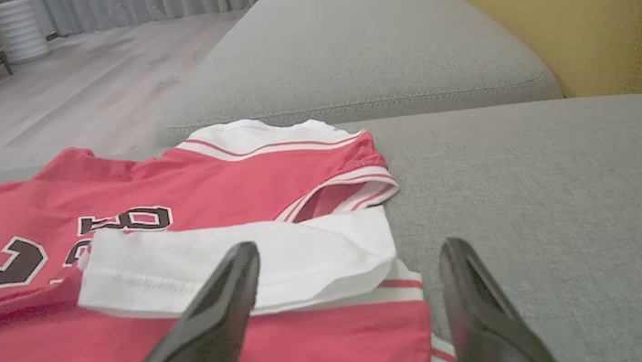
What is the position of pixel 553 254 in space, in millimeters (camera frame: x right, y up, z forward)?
(114, -36, 213)

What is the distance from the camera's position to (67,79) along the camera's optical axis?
241.7 centimetres

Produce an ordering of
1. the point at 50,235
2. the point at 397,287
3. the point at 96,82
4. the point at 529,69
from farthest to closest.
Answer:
the point at 96,82
the point at 529,69
the point at 50,235
the point at 397,287

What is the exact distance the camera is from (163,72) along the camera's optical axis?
222.3 centimetres

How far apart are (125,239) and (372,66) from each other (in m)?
0.467

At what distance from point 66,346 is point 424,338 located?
0.507 ft

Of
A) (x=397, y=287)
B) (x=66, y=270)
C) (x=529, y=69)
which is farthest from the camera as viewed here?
(x=529, y=69)

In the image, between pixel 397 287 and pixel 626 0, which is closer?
pixel 397 287

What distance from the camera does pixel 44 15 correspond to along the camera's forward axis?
3.648m

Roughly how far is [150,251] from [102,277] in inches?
0.86

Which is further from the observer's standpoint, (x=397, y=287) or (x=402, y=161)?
(x=402, y=161)

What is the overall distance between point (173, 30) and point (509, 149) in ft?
10.563

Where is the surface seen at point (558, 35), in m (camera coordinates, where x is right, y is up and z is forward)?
(0.321, 0.197, 0.606)

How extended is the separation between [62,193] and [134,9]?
379.0cm

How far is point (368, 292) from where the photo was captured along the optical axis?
0.581ft

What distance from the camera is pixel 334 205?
0.261 metres

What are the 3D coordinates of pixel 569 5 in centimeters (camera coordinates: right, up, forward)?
(31.7, 22.5, 57.4)

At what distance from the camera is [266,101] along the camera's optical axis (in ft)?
1.941

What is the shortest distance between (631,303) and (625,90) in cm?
42.0

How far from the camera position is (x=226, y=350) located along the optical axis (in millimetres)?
83

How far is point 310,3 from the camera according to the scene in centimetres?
102.0

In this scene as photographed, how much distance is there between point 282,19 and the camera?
0.925 metres

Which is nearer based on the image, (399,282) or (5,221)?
(399,282)
